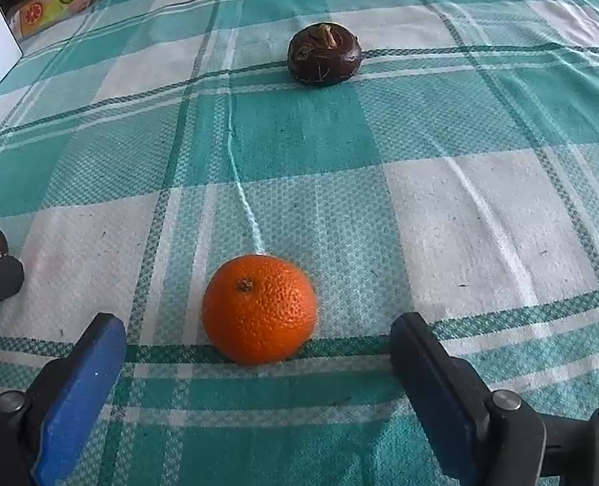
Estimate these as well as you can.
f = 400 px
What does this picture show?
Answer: It shows a small orange citrus fruit on a checked tablecloth, with gripper fingers on either side and a dark brown round object farther back.
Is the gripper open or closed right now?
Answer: The gripper is open.
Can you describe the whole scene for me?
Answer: A teal and white checked cloth covers the surface, and a small orange citrus fruit sits near the middle. Two dark gripper fingers reach in from the bottom corners, one with a blue pad. A shiny dark brown round object rests near the top, and part of a colorful item shows in the top left corner.
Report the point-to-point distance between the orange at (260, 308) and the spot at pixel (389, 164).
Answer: roughly 0.093 m
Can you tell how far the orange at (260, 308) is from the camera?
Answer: roughly 0.114 m
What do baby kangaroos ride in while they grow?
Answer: They ride in their mother's pouch.
